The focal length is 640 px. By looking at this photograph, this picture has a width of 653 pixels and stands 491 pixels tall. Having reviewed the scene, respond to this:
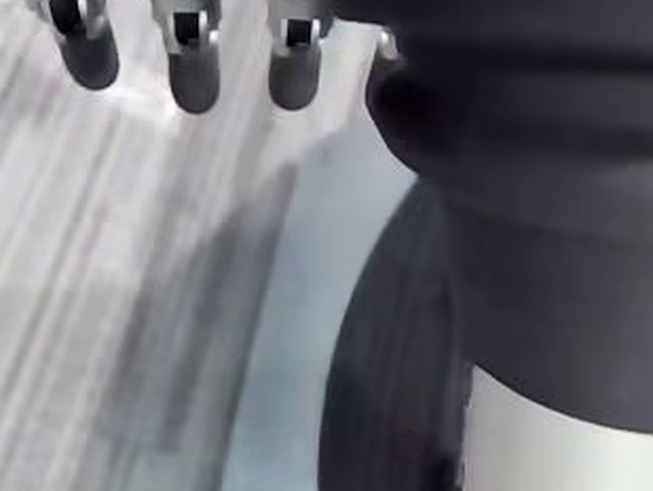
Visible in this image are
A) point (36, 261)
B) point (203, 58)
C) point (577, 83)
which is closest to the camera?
point (577, 83)

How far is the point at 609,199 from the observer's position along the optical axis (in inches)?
2.24

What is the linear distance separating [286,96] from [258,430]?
1.599 feet

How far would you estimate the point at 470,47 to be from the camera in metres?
0.06

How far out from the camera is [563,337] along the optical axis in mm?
66

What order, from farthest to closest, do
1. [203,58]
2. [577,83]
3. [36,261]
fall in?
1. [36,261]
2. [203,58]
3. [577,83]

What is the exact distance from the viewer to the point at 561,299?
0.210ft

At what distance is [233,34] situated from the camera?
729 mm

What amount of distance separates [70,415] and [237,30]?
1.513ft

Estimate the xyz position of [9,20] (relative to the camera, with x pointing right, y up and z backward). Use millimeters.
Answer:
(-307, 218, -574)

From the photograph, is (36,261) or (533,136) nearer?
(533,136)

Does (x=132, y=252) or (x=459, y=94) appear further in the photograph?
(x=132, y=252)

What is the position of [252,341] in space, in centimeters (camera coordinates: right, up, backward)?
(-8.0, -10.3, -68.0)

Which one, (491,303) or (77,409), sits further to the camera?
(77,409)

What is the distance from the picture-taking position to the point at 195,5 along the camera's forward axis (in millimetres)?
147

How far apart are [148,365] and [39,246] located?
0.15 meters

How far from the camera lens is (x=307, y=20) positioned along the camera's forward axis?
14.8cm

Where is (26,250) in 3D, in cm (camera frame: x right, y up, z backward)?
(-27.4, -0.6, -55.3)

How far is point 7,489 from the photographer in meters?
0.52

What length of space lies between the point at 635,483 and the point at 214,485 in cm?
61.3

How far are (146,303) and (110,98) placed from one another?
0.21m

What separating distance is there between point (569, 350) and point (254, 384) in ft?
1.99

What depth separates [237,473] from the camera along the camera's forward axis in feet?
2.02
